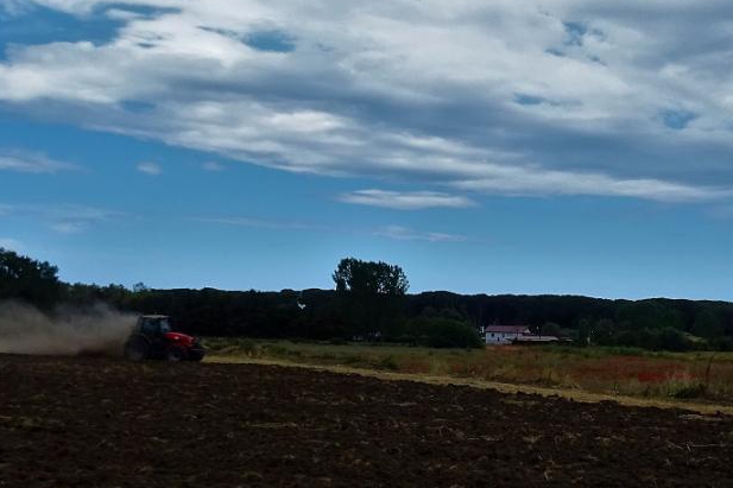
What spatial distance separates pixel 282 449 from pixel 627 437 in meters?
7.59

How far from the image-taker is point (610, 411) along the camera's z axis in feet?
89.9

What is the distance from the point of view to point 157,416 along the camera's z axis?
818 inches

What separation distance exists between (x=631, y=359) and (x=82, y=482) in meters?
54.3

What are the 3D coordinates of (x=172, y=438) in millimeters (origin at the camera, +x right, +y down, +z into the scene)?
(-3042, 3059, 17735)

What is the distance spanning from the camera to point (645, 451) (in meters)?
19.5

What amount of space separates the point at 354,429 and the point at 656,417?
365 inches

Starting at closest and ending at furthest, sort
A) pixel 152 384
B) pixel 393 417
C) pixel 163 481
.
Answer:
pixel 163 481 < pixel 393 417 < pixel 152 384

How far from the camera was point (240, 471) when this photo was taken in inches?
586

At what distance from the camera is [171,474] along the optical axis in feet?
46.8

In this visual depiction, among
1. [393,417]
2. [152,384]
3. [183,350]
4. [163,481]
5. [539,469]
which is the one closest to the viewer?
[163,481]

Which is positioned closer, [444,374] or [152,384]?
[152,384]

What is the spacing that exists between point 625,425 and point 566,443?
4.40 metres

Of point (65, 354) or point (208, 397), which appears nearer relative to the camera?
point (208, 397)

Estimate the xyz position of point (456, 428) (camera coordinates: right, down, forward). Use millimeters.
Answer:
(1721, 3516, 21725)

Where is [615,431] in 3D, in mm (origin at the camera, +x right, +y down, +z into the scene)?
(4918, 3700, 22521)

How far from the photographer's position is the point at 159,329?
42.0 m

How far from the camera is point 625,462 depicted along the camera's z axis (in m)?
18.1

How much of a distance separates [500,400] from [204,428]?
38.5ft

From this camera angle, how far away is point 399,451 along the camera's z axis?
17.7m

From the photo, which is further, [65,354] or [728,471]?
[65,354]

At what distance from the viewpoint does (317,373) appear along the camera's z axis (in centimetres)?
3876

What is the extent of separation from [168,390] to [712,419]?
1284cm
